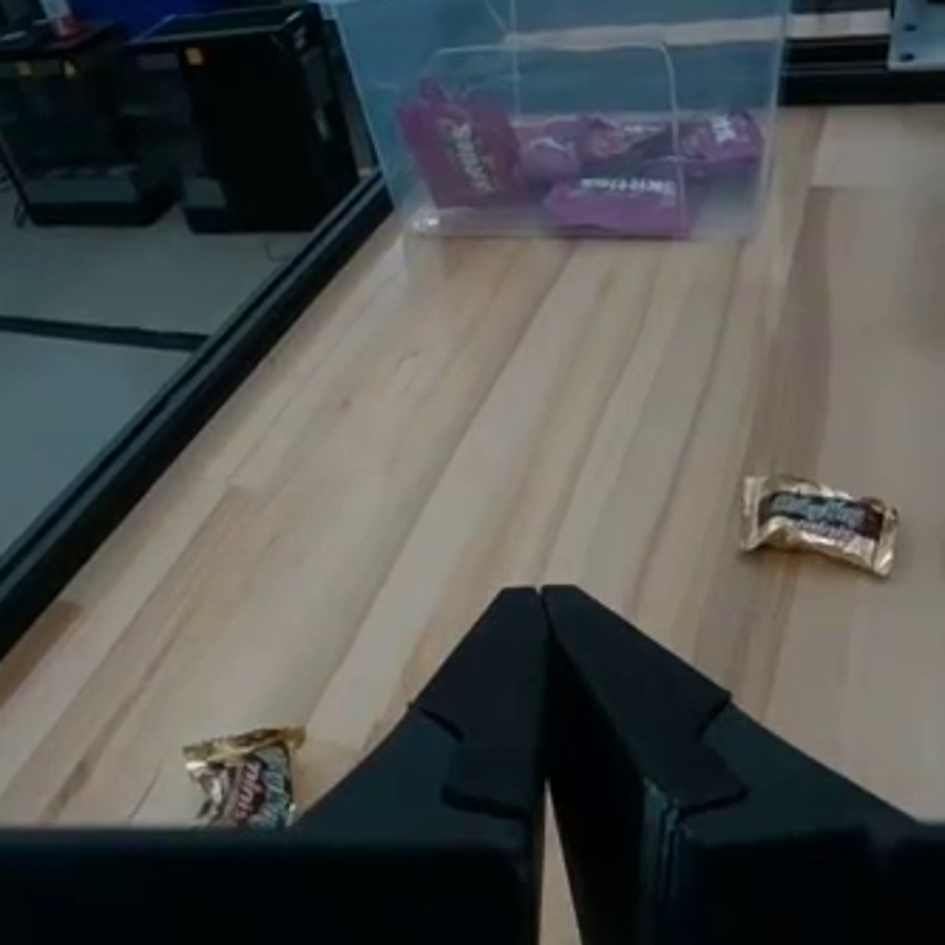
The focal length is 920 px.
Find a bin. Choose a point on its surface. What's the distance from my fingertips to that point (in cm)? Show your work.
Where the fingertips would meet: at (530, 631), depth ≈ 11.0 cm
Bin: at (563, 69), depth ≈ 45.8 cm
Ahead = object depth - fingertip depth = 45.8 - 11.0 = 34.8 cm
Right of the fingertips ≈ 4.9 cm
Down from the fingertips ≈ -22.0 cm
Distance = sqrt(ahead^2 + right^2 + down^2) = sqrt(34.8^2 + 4.9^2 + (-22.0)^2) = 41.5 cm
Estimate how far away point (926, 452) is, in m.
0.348
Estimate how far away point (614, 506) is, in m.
0.357
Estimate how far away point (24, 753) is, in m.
0.317
